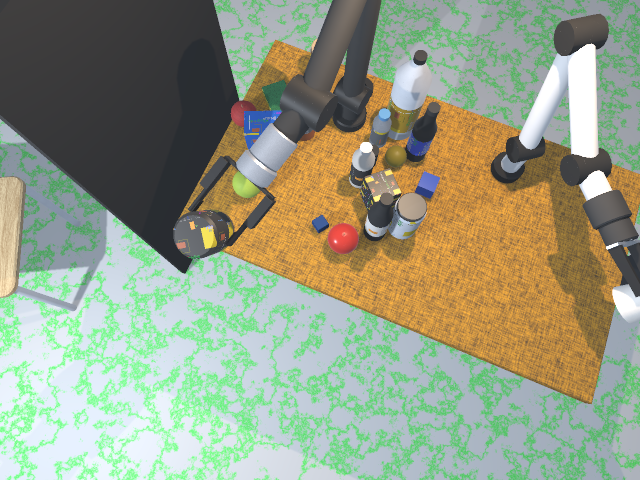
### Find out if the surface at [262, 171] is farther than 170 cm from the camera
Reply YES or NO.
NO.

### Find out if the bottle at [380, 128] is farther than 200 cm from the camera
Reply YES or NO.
NO.

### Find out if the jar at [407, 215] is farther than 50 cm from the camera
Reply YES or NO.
YES.

